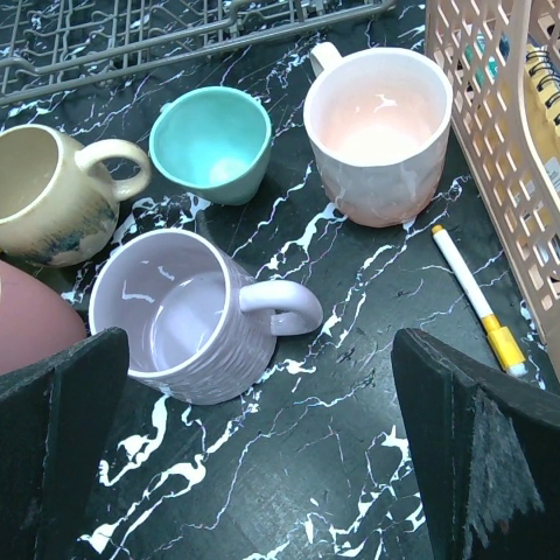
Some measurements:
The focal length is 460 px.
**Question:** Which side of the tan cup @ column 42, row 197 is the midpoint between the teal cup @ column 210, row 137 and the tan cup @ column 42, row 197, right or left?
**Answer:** right

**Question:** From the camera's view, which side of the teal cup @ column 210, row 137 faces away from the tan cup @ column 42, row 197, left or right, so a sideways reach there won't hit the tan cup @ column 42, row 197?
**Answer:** right

